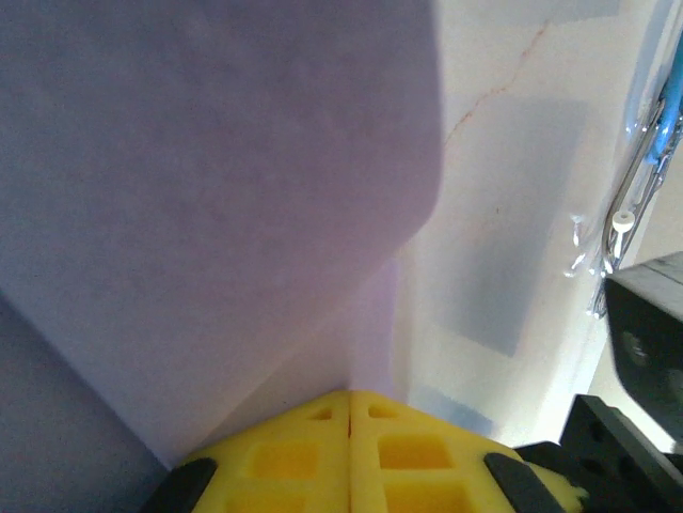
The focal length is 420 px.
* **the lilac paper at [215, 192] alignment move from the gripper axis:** 1.9 cm left, then 5.5 cm up
